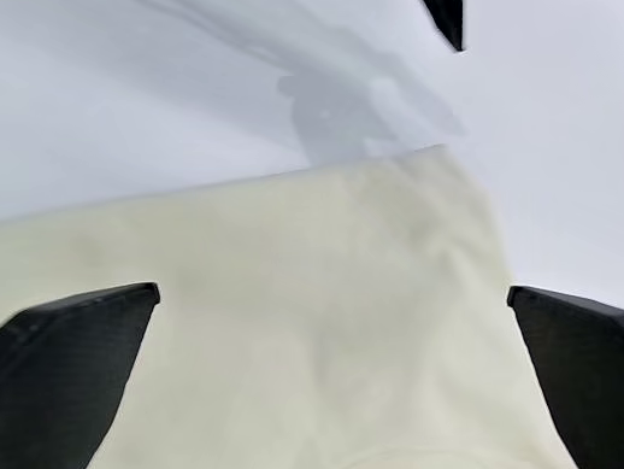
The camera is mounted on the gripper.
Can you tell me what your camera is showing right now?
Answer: A piece of cream fabric lies on a white surface, with black gripper jaws at the left and right edges and a grey shadow above the fabric.
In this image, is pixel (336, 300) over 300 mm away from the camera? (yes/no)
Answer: no
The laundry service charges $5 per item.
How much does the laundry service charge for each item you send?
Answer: $5
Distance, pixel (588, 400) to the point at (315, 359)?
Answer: 127 mm
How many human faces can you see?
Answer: None
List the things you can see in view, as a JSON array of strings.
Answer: ["cream cloth", "white surface", "black gripper jaws", "dark pointed object at the top edge", "grey shadow"]
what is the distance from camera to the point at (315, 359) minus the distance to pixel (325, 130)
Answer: -58 mm
